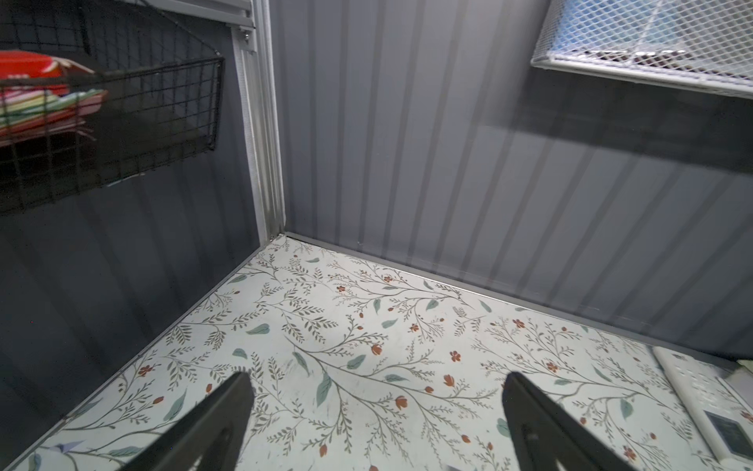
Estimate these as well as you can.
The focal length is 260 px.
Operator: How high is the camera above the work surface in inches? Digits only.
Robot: 13
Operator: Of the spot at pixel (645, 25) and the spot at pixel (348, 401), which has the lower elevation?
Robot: spot at pixel (348, 401)
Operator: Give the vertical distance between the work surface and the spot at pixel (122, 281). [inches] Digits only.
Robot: 3
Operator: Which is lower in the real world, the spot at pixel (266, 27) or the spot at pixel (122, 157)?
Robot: spot at pixel (122, 157)
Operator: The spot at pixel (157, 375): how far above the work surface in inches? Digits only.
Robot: 0
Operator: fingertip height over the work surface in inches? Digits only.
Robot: 10
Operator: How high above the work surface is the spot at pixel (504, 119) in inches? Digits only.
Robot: 11
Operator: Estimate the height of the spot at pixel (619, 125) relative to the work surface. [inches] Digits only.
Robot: 12
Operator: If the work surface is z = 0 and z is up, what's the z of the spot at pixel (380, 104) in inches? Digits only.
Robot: 11
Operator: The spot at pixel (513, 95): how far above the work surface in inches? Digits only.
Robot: 12
